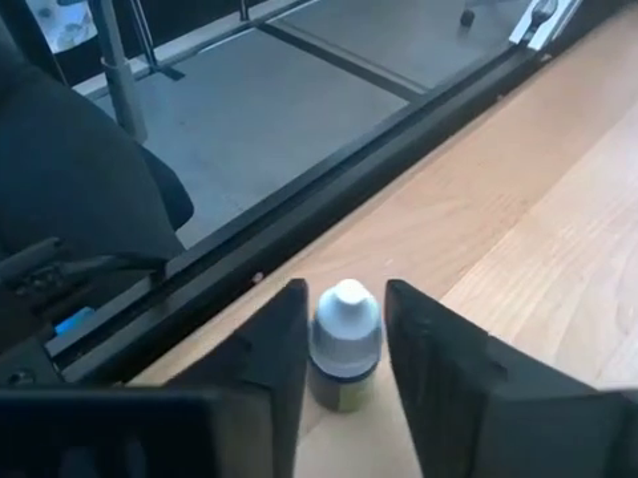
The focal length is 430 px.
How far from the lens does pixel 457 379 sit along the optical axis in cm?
7.1

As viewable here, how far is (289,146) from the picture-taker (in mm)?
1308

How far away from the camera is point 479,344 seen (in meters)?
0.074

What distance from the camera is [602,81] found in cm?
21.9

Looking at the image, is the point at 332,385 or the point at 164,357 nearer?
the point at 332,385

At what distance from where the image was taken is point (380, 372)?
12.3cm

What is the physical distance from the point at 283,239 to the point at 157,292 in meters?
0.046

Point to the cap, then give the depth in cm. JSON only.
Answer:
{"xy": [346, 319], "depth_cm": 9.2}

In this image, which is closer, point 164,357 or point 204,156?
point 164,357

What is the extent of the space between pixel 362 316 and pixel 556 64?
21.5cm

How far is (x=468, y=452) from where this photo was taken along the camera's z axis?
68 millimetres

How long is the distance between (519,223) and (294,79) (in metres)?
1.514

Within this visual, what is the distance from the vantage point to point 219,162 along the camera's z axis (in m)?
1.271

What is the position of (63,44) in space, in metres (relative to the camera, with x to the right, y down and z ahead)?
(-0.805, -0.613, 1.321)

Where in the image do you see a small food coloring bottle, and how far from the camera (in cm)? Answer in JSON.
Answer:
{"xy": [346, 348], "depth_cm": 9.3}

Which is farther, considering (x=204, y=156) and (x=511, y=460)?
(x=204, y=156)

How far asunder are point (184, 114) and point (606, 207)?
1.453m

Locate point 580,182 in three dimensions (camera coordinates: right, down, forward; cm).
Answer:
(10.3, -2.2, 17.2)

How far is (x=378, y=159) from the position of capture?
0.179 metres
